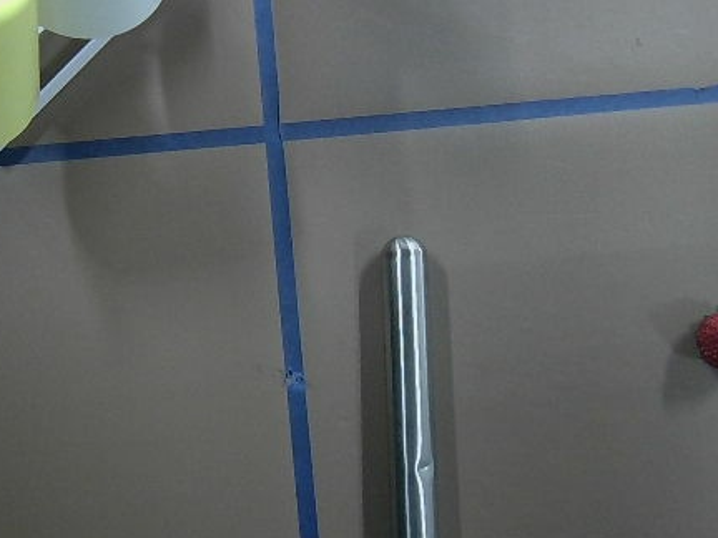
(1) Is the spot at (427,196) at less than 0.8m from the camera? Yes or no?
Solution: Yes
(2) depth of the steel muddler located at (406,412)
(in m) Number only.
Solution: 0.401
(3) what depth is the spot at (637,29) at
(in m) Number only.
Solution: 0.435
